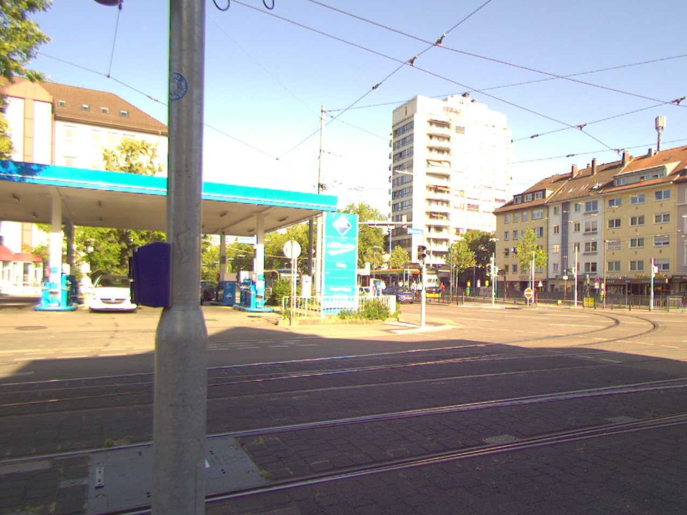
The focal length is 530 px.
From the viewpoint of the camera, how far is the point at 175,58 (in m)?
1.67

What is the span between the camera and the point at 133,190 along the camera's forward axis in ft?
73.2

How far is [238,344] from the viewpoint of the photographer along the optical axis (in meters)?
12.3

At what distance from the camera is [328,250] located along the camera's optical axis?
19993 mm

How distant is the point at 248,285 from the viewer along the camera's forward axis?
26482 mm

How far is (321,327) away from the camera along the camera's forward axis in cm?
1672

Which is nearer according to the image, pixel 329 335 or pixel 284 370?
pixel 284 370

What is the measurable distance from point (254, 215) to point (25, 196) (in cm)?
960

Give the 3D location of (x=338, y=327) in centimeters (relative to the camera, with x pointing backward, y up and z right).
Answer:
(-1676, -214, -15)

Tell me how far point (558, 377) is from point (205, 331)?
423 inches

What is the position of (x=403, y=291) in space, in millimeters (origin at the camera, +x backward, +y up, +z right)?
(-46204, -2876, 5338)

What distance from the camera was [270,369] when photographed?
833 cm

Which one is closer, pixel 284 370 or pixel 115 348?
pixel 284 370

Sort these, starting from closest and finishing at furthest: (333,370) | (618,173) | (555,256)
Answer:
(333,370) → (618,173) → (555,256)

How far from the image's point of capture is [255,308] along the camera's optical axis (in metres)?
25.3

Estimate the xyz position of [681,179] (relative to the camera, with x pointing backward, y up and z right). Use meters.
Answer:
(-58.48, 8.93, 39.83)

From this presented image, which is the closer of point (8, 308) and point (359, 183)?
point (8, 308)

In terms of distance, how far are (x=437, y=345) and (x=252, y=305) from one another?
15.6 metres

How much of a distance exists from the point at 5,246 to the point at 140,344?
144 feet

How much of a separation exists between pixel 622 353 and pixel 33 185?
21.8 meters

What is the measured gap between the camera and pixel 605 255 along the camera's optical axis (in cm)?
6799

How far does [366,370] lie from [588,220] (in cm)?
7185

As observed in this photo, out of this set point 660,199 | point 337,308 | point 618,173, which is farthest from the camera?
point 618,173
